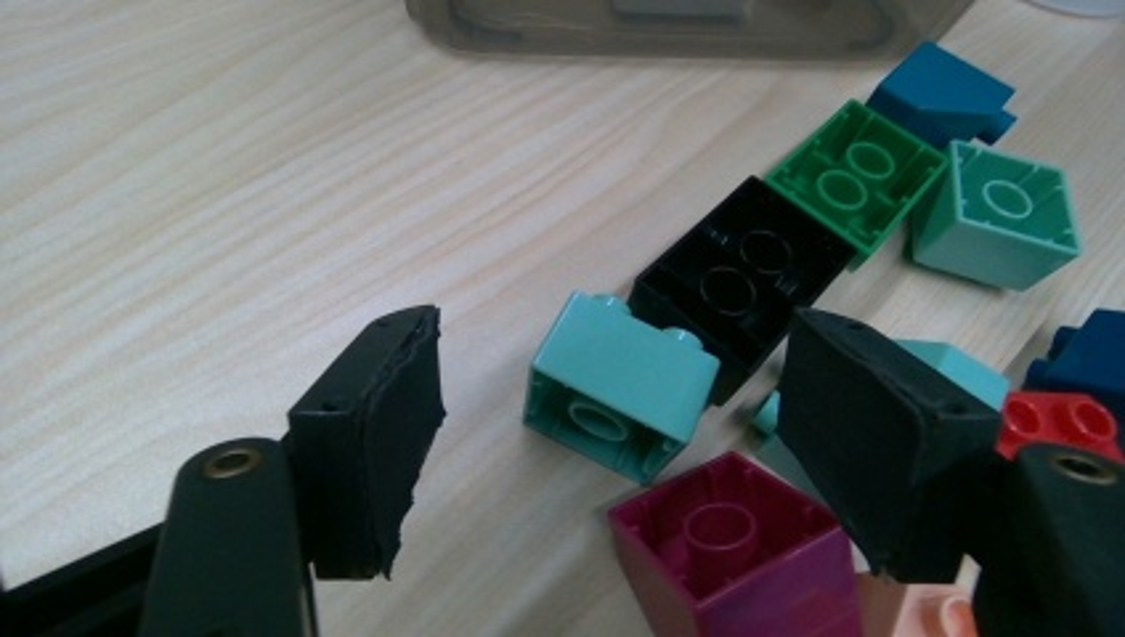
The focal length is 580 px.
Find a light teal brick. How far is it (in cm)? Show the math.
Location: (622, 383)
Edges: (542, 347), (696, 424)
Apparent span = sqrt((696 - 542)**2 + (424 - 347)**2) = 172 px
Actual span ~ 3.1 cm
Distance = focal length * actual span / apparent span = 580 * 3.1 / 172 = 10.5 cm
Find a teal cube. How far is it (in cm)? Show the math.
Location: (998, 216)
Edges: (982, 281), (1019, 156)
Apparent span = sqrt((1019 - 982)**2 + (281 - 156)**2) = 130 px
Actual span ~ 3.7 cm
Distance = focal length * actual span / apparent span = 580 * 3.7 / 130 = 16.5 cm
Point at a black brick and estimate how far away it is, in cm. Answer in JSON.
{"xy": [744, 272], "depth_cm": 13.4}
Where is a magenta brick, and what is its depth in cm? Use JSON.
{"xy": [736, 542], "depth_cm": 10.8}
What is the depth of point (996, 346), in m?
0.156
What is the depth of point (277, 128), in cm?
16.9
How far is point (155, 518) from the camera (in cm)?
11.4
